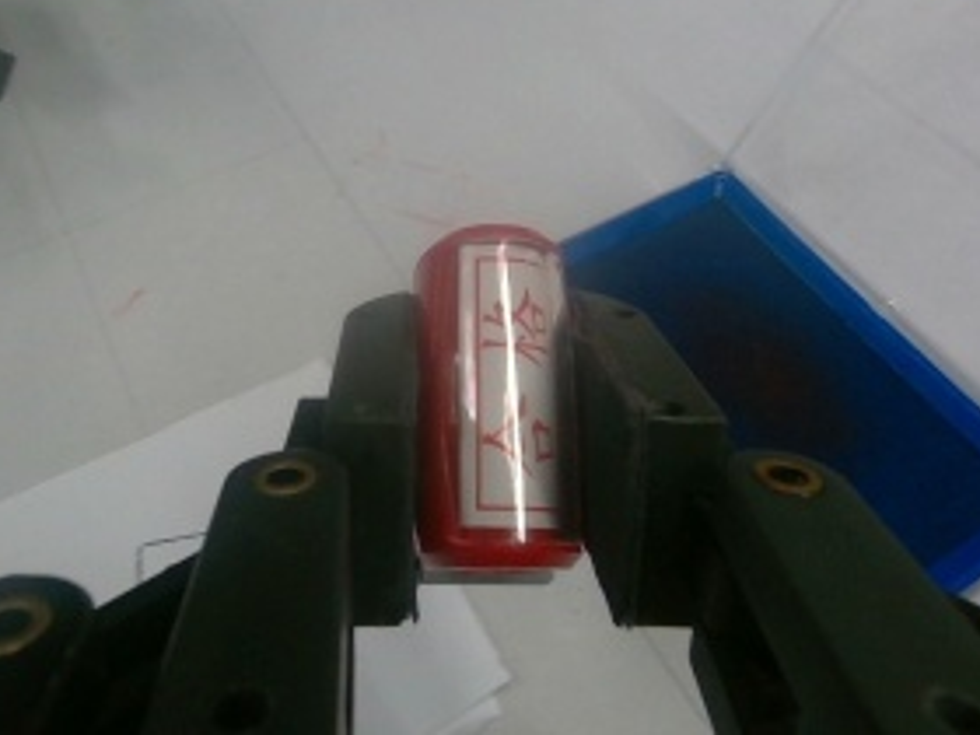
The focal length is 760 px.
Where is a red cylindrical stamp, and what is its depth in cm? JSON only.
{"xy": [498, 502], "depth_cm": 8.6}
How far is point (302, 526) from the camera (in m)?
0.063
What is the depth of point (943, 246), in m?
0.252
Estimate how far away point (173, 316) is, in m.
0.243
